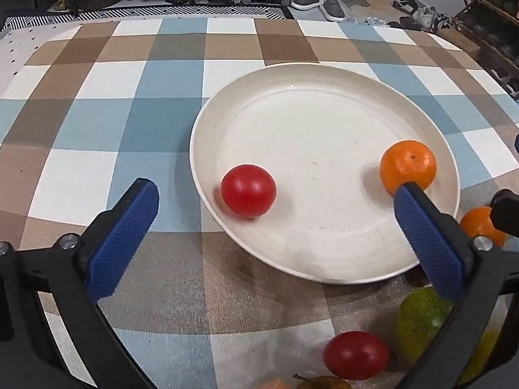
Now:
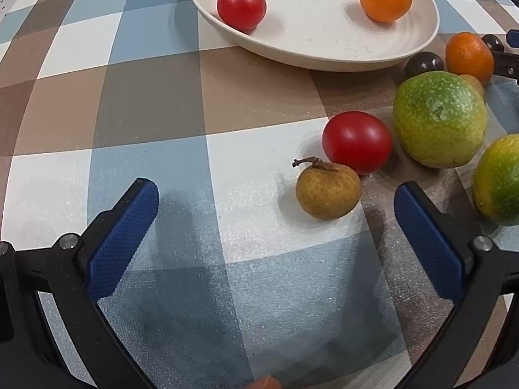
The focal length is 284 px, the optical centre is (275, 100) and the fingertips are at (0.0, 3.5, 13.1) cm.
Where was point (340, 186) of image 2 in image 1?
out of view
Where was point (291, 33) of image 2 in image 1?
[302, 217]
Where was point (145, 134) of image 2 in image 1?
[148, 324]
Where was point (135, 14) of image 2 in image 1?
[131, 160]
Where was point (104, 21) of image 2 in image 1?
[98, 160]
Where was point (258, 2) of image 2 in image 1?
[266, 188]
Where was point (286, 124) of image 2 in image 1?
[291, 329]
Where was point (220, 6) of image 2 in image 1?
[225, 190]
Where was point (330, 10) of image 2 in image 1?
[347, 179]
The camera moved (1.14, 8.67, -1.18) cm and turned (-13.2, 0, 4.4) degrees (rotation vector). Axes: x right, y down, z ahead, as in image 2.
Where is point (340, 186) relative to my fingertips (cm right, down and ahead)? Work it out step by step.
Same point in image 1: out of view, so can't triangulate
Estimated depth ≈ 11.5 cm
Right of the camera ≈ 2.8 cm
Down from the camera ≈ 3.7 cm
Offset = (right, down, depth) − fingertips = (2.8, 3.7, 11.5) − (0.0, 3.5, 13.1) = (2.8, 0.2, -1.6) cm
If I closed now, would that point be between the fingertips? maybe
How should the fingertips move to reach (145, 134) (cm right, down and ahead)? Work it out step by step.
Same point in image 1: (148, 324)
Lens distortion: too large to triangulate
Estimated depth ≈ 15.3 cm
Right of the camera ≈ -7.6 cm
Down from the camera ≈ 2.0 cm
Offset = (right, down, depth) − fingertips = (-7.6, 2.0, 15.3) − (0.0, 3.5, 13.1) = (-7.6, -1.5, 2.2) cm
If I closed now, would that point be between the fingertips? no
